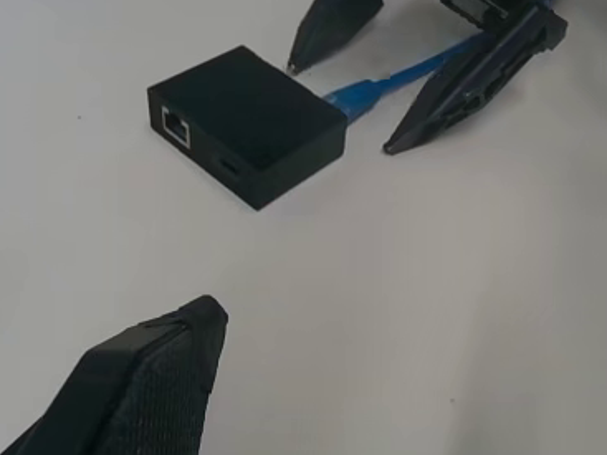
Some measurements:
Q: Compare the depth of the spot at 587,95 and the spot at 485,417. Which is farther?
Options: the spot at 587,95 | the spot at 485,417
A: the spot at 587,95
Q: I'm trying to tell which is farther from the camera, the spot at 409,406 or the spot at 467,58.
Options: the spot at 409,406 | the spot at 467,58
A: the spot at 467,58
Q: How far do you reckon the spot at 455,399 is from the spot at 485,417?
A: 0.010 metres
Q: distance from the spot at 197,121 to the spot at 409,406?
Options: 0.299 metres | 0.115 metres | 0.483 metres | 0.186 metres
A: 0.115 metres
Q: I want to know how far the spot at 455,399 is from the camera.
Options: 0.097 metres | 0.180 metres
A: 0.180 metres
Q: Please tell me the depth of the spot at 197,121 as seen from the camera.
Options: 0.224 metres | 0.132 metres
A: 0.224 metres
